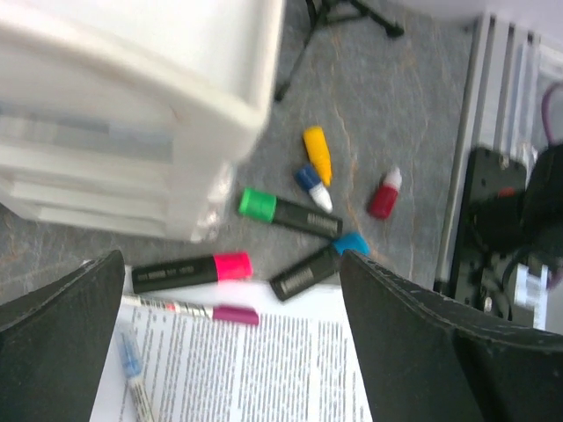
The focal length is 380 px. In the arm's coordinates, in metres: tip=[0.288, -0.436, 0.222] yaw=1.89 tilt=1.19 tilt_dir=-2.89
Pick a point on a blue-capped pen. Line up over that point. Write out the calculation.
Blue-capped pen: at (130, 355)
Going straight down, the gripper lands at: (199, 299)
Offset right in the image ≈ -0.055 m
Offset up in the image ≈ -0.045 m
Image right, in the arm's axes = (cos(yaw), sin(yaw)) = (cos(1.89), sin(1.89)) = (-0.314, 0.949)
Image up, in the arm's axes = (-sin(yaw), cos(yaw)) = (-0.949, -0.314)
Move = offset right × image right + offset up × image up = -0.055 × (-0.314, 0.949) + (-0.045) × (-0.949, -0.314) = (0.060, -0.038) m
Target = tip + move = (0.288, -0.436) + (0.060, -0.038) = (0.348, -0.474) m
Distance to move = √(0.060² + (-0.038)²) = 0.071 m
Lined up before moving (within 0.02 m)? 0.071 ≥ 0.02, so no
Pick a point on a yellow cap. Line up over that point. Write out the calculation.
Yellow cap: at (314, 140)
Going straight down, the gripper lands at: (199, 299)
Offset right in the image ≈ 0.114 m
Offset up in the image ≈ 0.161 m
Image right, in the arm's axes = (cos(yaw), sin(yaw)) = (cos(1.89), sin(1.89)) = (-0.314, 0.949)
Image up, in the arm's axes = (-sin(yaw), cos(yaw)) = (-0.949, -0.314)
Move = offset right × image right + offset up × image up = 0.114 × (-0.314, 0.949) + 0.161 × (-0.949, -0.314) = (-0.189, 0.058) m
Target = tip + move = (0.288, -0.436) + (-0.189, 0.058) = (0.099, -0.378) m
Distance to move = √((-0.189)² + 0.058²) = 0.198 m
Lined up before moving (within 0.02 m)? 0.198 ≥ 0.02, so no
